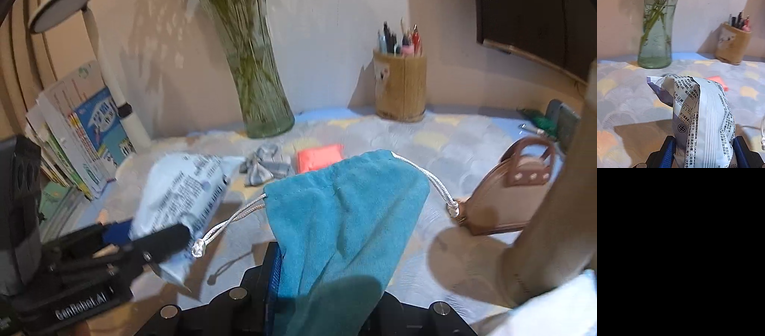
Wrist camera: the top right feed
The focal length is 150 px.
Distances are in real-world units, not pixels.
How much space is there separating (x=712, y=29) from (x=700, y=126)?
0.406 m

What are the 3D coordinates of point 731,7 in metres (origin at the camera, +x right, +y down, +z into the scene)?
(0.150, -0.250, 0.400)

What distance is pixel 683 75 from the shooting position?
0.331 metres

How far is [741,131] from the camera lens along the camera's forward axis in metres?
0.229

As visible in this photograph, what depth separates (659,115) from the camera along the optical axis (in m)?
0.237

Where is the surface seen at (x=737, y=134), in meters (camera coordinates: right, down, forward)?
(0.095, 0.085, 0.220)

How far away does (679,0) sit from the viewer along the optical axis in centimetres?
35.1

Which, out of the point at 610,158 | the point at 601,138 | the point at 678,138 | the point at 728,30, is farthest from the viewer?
the point at 728,30

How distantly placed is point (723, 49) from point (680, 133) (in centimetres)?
36.8

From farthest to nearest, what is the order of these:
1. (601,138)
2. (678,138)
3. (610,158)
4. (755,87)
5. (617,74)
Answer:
(755,87), (617,74), (601,138), (610,158), (678,138)

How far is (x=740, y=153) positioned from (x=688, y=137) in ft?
0.124

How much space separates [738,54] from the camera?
1.349ft

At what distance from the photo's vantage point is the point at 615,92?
0.264 m

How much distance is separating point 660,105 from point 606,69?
181mm

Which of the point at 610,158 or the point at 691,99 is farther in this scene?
the point at 610,158

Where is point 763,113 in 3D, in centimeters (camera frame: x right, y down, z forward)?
(17.5, 6.2, 26.9)

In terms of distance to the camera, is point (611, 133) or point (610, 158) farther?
point (611, 133)

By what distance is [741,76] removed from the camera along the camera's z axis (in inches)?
14.74

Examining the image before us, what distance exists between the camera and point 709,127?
9.5 centimetres

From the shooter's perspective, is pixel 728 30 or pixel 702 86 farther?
pixel 728 30

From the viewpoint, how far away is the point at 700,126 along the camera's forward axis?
0.312ft

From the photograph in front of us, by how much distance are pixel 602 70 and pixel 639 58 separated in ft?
0.324

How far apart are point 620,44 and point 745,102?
1.180 feet
